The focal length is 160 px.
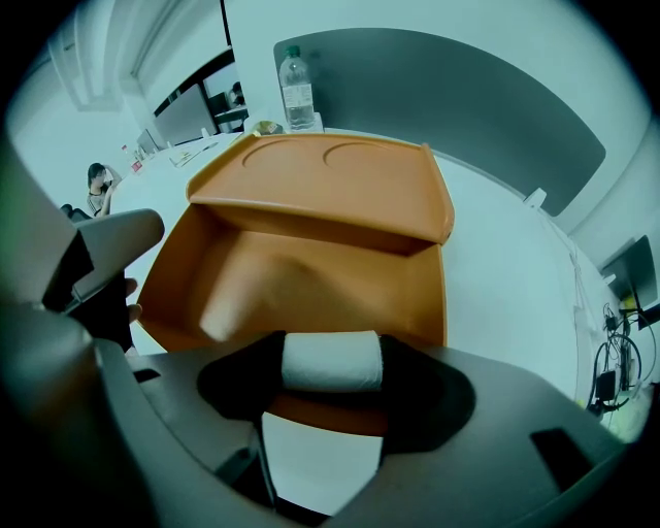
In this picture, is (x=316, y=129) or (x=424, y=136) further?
(x=316, y=129)

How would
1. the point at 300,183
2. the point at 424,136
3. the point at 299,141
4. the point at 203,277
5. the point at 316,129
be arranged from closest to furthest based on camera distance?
the point at 300,183 < the point at 203,277 < the point at 299,141 < the point at 424,136 < the point at 316,129

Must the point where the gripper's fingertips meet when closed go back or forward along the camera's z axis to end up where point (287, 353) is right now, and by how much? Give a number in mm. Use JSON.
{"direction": "back", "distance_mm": 26}

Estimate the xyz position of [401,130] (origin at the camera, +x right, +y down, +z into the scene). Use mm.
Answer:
(170, -308, 291)

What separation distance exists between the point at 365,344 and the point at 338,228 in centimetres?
9.6

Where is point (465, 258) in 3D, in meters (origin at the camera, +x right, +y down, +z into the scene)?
(0.174, -0.002, 0.165)

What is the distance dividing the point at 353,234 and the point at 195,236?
18.2cm

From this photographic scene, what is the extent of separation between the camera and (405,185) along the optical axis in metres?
0.122

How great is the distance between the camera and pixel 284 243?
17.1cm

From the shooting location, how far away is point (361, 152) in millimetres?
156

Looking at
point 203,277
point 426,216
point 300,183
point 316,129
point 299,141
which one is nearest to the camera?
point 426,216

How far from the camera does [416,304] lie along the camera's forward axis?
119 mm

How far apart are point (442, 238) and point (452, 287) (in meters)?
0.094

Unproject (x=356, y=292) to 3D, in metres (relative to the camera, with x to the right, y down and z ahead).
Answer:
(0.024, 0.030, 0.142)

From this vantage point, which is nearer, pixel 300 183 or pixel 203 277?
pixel 300 183

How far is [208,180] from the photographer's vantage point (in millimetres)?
146

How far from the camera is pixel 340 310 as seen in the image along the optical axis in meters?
0.135

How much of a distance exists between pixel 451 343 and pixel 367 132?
1.515ft

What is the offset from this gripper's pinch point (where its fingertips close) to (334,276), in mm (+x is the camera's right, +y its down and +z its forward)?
(11, -36, 44)

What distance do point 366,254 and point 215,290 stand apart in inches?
6.66

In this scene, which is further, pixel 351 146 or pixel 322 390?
pixel 351 146

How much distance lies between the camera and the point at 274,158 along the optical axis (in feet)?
0.521

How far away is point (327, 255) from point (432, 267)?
9.8cm

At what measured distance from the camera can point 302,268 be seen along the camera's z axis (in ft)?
0.512

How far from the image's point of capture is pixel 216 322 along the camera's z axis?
132mm

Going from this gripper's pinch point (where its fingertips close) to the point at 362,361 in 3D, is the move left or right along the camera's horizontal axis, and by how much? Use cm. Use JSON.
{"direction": "right", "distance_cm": 2.5}

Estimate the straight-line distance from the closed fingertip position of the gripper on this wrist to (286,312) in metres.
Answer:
0.044
